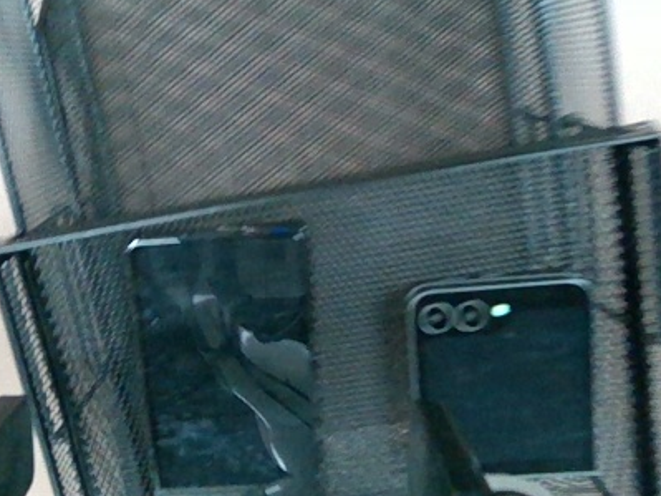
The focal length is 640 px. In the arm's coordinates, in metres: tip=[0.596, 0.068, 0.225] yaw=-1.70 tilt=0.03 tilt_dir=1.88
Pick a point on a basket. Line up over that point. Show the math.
Basket: at (313, 198)
Going straight down, the gripper lands at: (247, 296)
Error right in the image ≈ 0.026 m
Error up in the image ≈ 0.044 m
Image right, in the arm's axes = (cos(yaw), sin(yaw)) = (cos(-1.70), sin(-1.70)) = (-0.129, -0.992)
Image up, in the arm's axes = (-sin(yaw), cos(yaw)) = (0.992, -0.129)
Move = error right × image right + error up × image up = 0.026 × (-0.129, -0.992) + 0.044 × (0.992, -0.129) = (0.040, -0.031) m
Target = tip + move = (0.596, 0.068) + (0.040, -0.031) = (0.636, 0.037) m
Length of the move = √(0.040² + (-0.031)²) = 0.051 m
Lined up before moving (within 0.02 m)? 0.051 ≥ 0.02, so no
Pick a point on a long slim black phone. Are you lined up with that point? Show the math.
Long slim black phone: at (226, 347)
Going straight down, the gripper lands at: (247, 296)
Error right in the image ≈ -0.009 m
Error up in the image ≈ -0.021 m
Image right, in the arm's axes = (cos(yaw), sin(yaw)) = (cos(-1.70), sin(-1.70)) = (-0.129, -0.992)
Image up, in the arm's axes = (-sin(yaw), cos(yaw)) = (0.992, -0.129)
Move = error right × image right + error up × image up = -0.009 × (-0.129, -0.992) + (-0.021) × (0.992, -0.129) = (-0.020, 0.012) m
Target = tip + move = (0.596, 0.068) + (-0.020, 0.012) = (0.576, 0.080) m
Length of the move = √((-0.020)² + 0.012²) = 0.023 m
Lined up (within 0.02 m)? 0.023 ≥ 0.02, so no
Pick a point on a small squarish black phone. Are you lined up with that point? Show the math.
Small squarish black phone: at (501, 369)
Going straight down, the gripper lands at: (247, 296)
Error right in the image ≈ 0.100 m
Error up in the image ≈ -0.025 m
Image right, in the arm's axes = (cos(yaw), sin(yaw)) = (cos(-1.70), sin(-1.70)) = (-0.129, -0.992)
Image up, in the arm's axes = (-sin(yaw), cos(yaw)) = (0.992, -0.129)
Move = error right × image right + error up × image up = 0.100 × (-0.129, -0.992) + (-0.025) × (0.992, -0.129) = (-0.038, -0.096) m
Target = tip + move = (0.596, 0.068) + (-0.038, -0.096) = (0.558, -0.028) m
Length of the move = √((-0.038)² + (-0.096)²) = 0.103 m
Lined up (within 0.02 m)? 0.103 ≥ 0.02, so no
